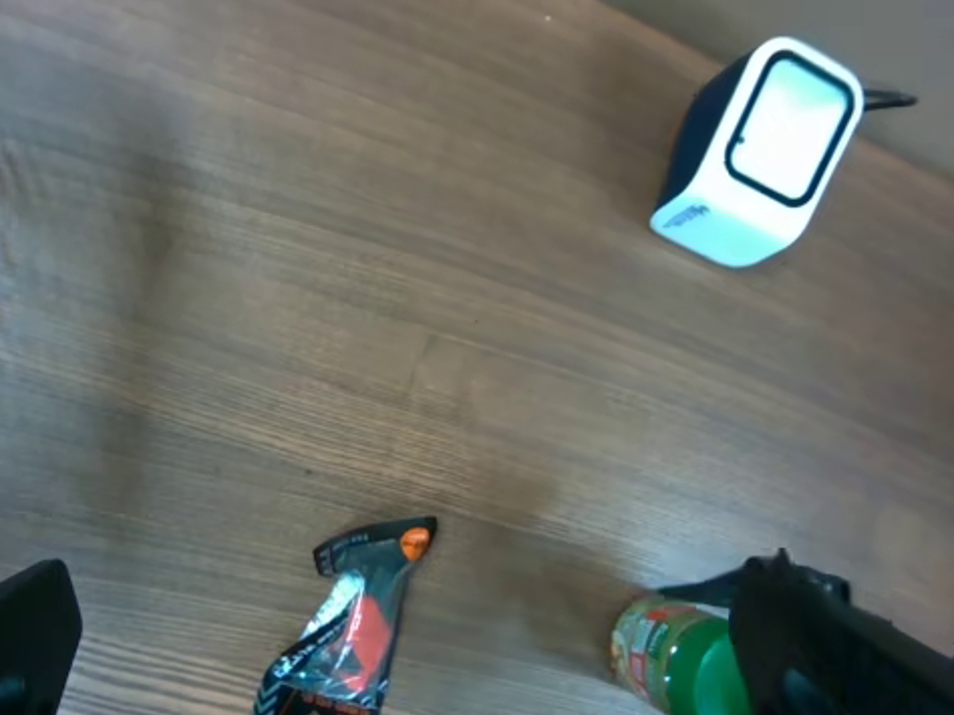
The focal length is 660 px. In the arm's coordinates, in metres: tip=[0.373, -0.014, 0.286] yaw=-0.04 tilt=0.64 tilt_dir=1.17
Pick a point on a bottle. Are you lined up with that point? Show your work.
Bottle: pixel (679, 649)
Going straight down, the gripper lands at: (273, 486)
Offset right in the image: about 0.218 m
Offset up in the image: about -0.086 m
Image right, in the arm's axes = (cos(yaw), sin(yaw)) = (cos(-0.04), sin(-0.04)) = (0.999, -0.040)
Image up, in the arm's axes = (-sin(yaw), cos(yaw)) = (0.040, 0.999)
Move = offset right * image right + offset up * image up = 0.218 * (0.999, -0.040) + (-0.086) * (0.040, 0.999) = (0.214, -0.095) m
Target = tip + move = (0.373, -0.014) + (0.214, -0.095) = (0.587, -0.109) m
Distance to move = sqrt(0.214^2 + (-0.095)^2) = 0.234 m
Lined up (within 0.02 m)? 0.234 >= 0.02, so no
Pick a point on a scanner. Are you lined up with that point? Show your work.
Scanner: pixel (759, 150)
Going straight down, the gripper lands at: (273, 486)
Offset right in the image: about 0.293 m
Offset up in the image: about 0.215 m
Image right, in the arm's axes = (cos(yaw), sin(yaw)) = (cos(-0.04), sin(-0.04)) = (0.999, -0.040)
Image up, in the arm's axes = (-sin(yaw), cos(yaw)) = (0.040, 0.999)
Move = offset right * image right + offset up * image up = 0.293 * (0.999, -0.040) + 0.215 * (0.040, 0.999) = (0.301, 0.203) m
Target = tip + move = (0.373, -0.014) + (0.301, 0.203) = (0.674, 0.189) m
Distance to move = sqrt(0.301^2 + 0.203^2) = 0.363 m
Lined up (within 0.02 m)? 0.363 >= 0.02, so no
